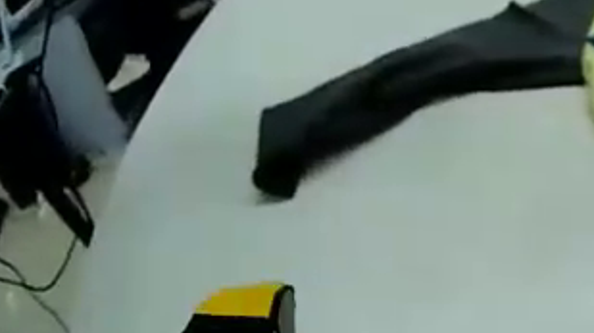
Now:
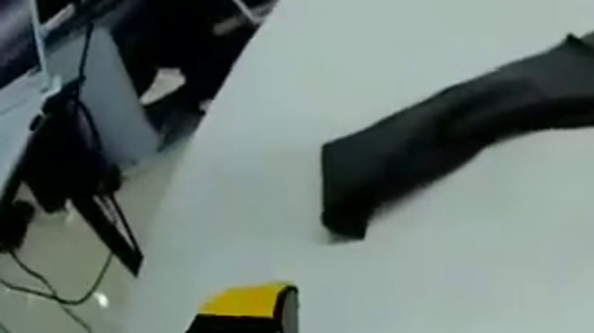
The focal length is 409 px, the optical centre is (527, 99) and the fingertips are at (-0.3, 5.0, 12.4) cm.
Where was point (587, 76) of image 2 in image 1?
[524, 40]
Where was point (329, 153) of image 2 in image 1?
[268, 117]
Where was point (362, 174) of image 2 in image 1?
[295, 136]
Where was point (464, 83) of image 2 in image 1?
[403, 48]
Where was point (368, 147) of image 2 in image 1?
[303, 110]
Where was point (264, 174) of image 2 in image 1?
[205, 141]
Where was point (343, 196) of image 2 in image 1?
[274, 157]
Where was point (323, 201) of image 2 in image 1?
[257, 163]
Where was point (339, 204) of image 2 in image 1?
[270, 165]
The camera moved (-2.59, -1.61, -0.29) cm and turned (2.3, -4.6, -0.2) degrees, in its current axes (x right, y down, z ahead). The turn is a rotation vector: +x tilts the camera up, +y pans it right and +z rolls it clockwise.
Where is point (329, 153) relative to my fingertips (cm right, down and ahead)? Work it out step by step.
Match in image 1: (268, 117)
Lens distortion: large, but it mostly cancels out here
Corrected for the turn = (268, 117) rotated by (-2.3, 4.6, 0.2) degrees = (311, 131)
Shift in y = 131 - 153 = -22 px
Pixels from centre = 131 - 99 = 32 px
Depth = (focal length * move down - pixels from centre * move ahead) / shift = (409 * (-1.61) - 32 * (-0.29)) / (-22) = (-658.49 - (-9.28)) / (-22) = -649.21 / (-22) = 29.5 cm
Right of the camera: about -15.7 cm
Down from the camera: about 4.3 cm
From the fingertips = (right, down, depth) - fingertips = (-15.7, 4.3, 29.5) - (-0.3, 5.0, 12.4) = (-15.4, -0.7, 17.1) cm
Is that point where the fingertips would close? no
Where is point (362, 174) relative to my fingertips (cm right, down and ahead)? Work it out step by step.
Match in image 1: (295, 136)
Lens distortion: too large to triangulate
Depth by eye: about 25.2 cm
Right of the camera: about -10.9 cm
Down from the camera: about 5.0 cm
From the fingertips = (right, down, depth) - fingertips = (-10.9, 5.0, 25.2) - (-0.3, 5.0, 12.4) = (-10.6, 0.0, 12.8) cm
Is that point where the fingertips would close? no
